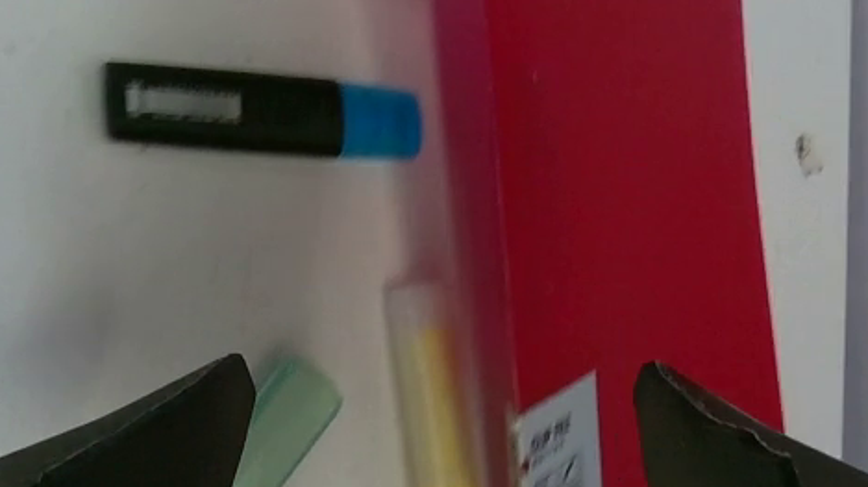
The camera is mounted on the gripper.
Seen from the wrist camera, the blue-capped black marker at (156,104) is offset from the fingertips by 3.4 inches to the left.
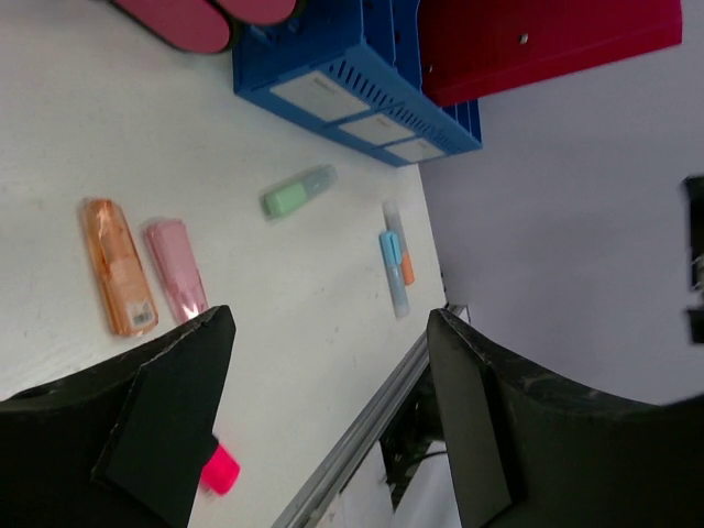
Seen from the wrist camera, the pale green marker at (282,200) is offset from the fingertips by 2.0 inches to the left.
